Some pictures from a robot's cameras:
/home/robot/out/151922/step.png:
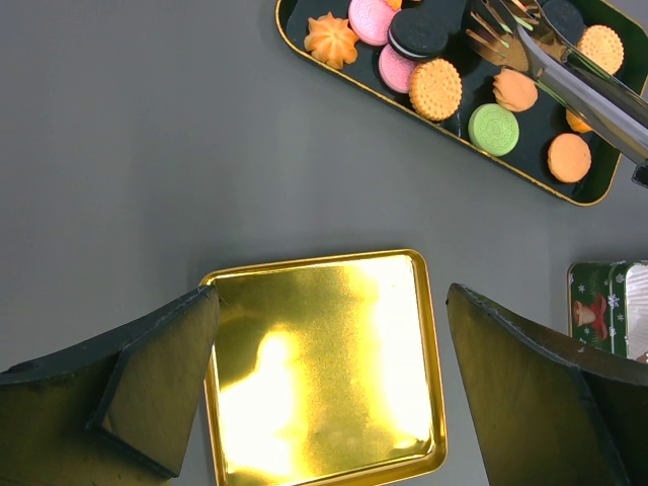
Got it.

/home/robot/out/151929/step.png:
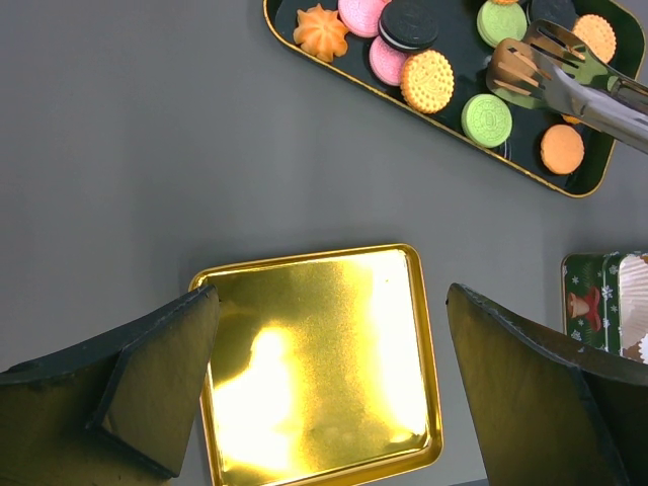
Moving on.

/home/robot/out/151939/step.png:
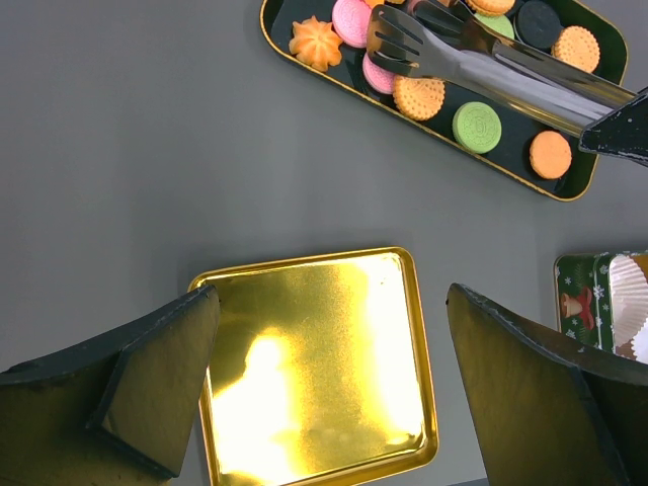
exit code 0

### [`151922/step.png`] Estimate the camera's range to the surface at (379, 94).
11.9 in

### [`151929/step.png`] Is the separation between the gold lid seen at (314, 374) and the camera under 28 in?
Yes

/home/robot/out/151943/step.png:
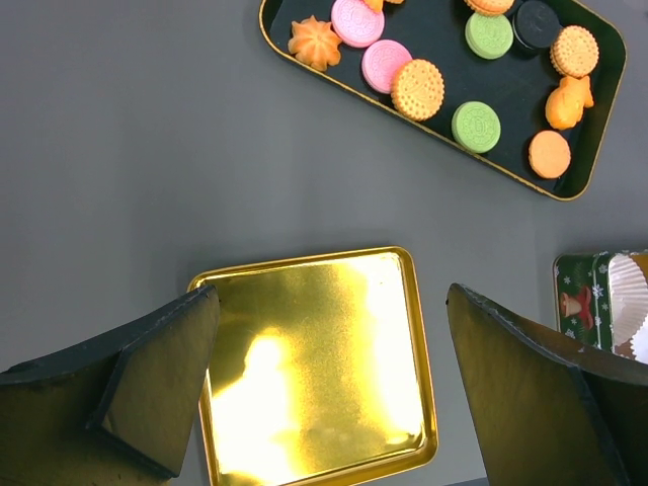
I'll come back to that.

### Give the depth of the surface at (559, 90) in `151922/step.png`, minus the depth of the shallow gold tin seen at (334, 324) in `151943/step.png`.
-2.5 in

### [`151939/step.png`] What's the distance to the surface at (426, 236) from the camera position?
13.2 in

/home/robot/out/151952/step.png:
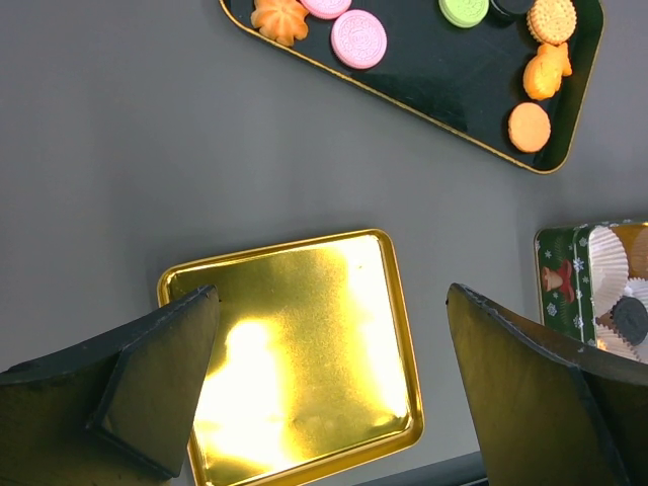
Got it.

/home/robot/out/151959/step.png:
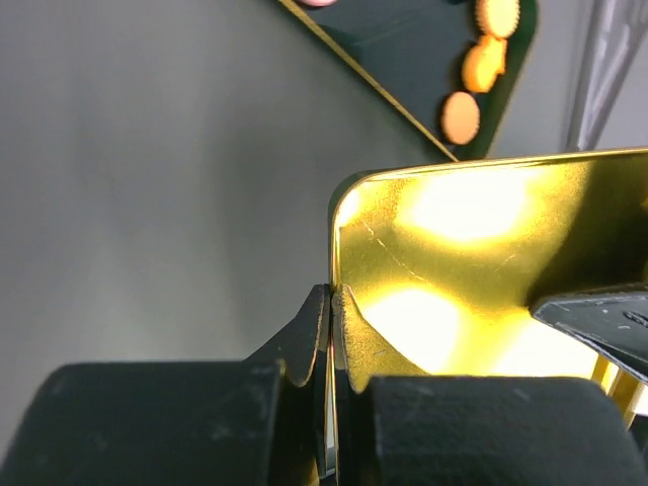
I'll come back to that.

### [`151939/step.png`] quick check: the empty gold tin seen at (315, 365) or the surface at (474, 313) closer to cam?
The surface at (474, 313)

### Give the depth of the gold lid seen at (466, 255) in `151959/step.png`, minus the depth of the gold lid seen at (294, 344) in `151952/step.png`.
-5.3 in

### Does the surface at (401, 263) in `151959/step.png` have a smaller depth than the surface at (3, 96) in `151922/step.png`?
Yes

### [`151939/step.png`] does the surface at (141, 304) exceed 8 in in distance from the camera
Yes

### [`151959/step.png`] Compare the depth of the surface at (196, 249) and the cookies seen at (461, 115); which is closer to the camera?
The surface at (196, 249)

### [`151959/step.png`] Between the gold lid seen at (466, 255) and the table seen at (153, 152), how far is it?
6.8 in

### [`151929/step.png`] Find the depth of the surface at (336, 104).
12.2 in

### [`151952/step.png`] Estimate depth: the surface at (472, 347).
4.8 in

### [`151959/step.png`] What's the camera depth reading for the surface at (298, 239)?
11.0 in

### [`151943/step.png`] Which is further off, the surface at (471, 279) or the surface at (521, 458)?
The surface at (471, 279)

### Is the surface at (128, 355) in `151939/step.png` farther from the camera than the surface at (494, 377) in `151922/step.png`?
No

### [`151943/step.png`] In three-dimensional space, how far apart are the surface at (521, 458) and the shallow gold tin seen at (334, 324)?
8.9 in

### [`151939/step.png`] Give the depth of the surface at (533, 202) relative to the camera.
14.2 in

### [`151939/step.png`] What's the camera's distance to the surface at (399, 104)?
12.4 in

